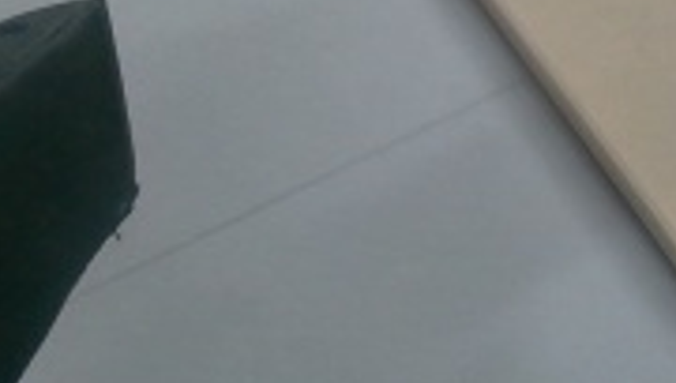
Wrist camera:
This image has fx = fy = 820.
The camera is separated from the spot at (152, 321) by 19.9 centimetres.
Looking through the camera, the spot at (617, 260) is about 20.4 centimetres away.
Along the depth axis, the spot at (313, 43) lies beyond the spot at (223, 336) by 3.3 centimetres.
Between the spot at (152, 321) and the spot at (636, 298), the distance is 11.6 centimetres.
The 3D distance between the spot at (617, 260) and the spot at (223, 336) comes to 9.8 centimetres.
The distance separating the spot at (463, 103) and the spot at (313, 43) is roughly 4.5 centimetres.
Seen from the camera, the spot at (332, 133) lies at a depth of 21.9 centimetres.
Seen from the camera, the spot at (463, 103) lies at a depth of 22.3 centimetres.
